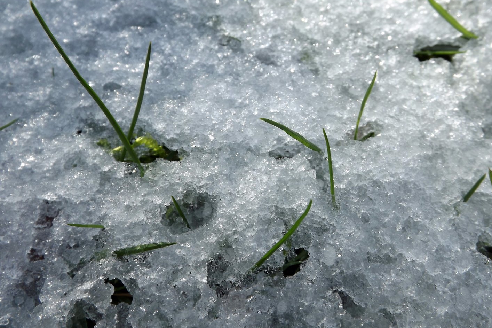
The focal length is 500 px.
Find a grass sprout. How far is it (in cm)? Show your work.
Location: (89, 92)
Opposite edges: (31, 1), (144, 173)
Size in the image = √((144 - 31)² + (173 - 1)²) = 206 px
Actual size ≈ 6.5 cm
Depth = focal length × actual size / size in the image = 500 × 6.5 / 206 = 15.8 cm
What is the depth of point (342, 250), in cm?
16.0
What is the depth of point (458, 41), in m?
0.212
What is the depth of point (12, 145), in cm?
17.4
